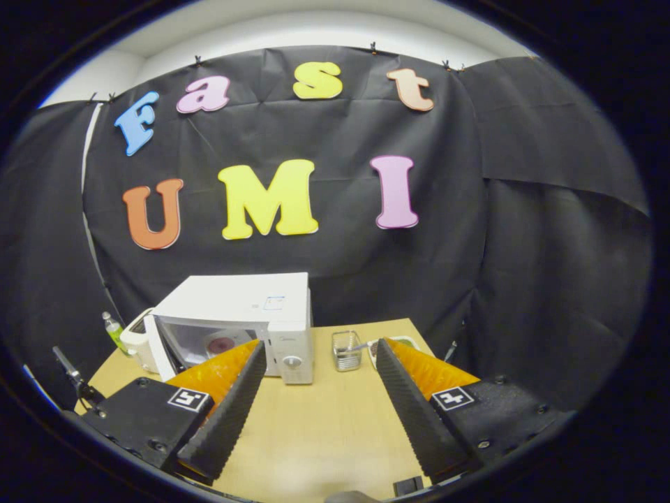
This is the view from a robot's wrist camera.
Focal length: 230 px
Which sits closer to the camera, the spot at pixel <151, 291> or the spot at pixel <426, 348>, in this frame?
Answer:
That's the spot at pixel <426, 348>.
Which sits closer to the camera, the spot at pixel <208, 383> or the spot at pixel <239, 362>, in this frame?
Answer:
That's the spot at pixel <208, 383>.
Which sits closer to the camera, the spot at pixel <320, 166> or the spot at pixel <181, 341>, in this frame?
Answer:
That's the spot at pixel <181, 341>.
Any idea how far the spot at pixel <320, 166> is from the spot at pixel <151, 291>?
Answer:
Looks like 95.8 cm.
